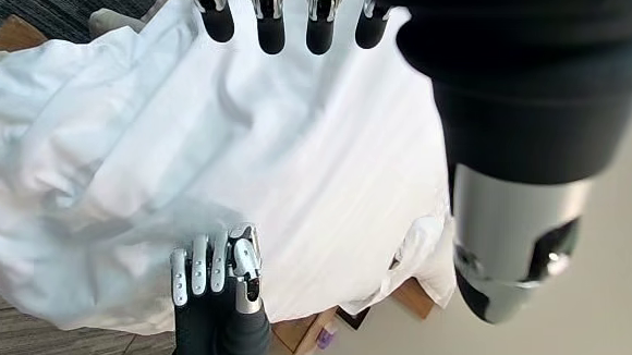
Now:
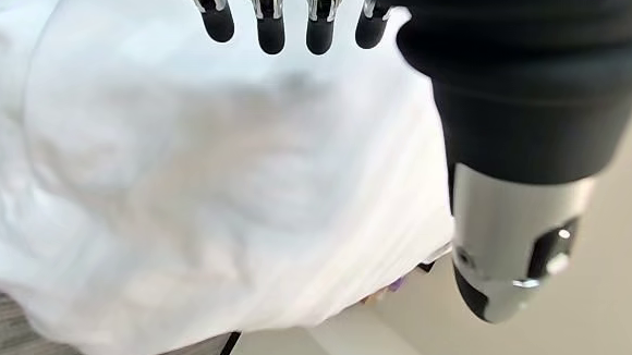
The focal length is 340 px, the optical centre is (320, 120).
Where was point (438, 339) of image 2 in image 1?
out of view
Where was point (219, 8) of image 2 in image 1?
on the gripper
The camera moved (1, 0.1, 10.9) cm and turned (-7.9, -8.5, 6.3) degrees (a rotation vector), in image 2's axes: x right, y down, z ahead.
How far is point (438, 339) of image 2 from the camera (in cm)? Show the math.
Same point in image 1: out of view, so can't triangulate
Depth ≈ 116.7 cm
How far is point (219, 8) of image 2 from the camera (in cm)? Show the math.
Same point in image 1: it moves with the camera, so can't triangulate
Depth ≈ 14.8 cm
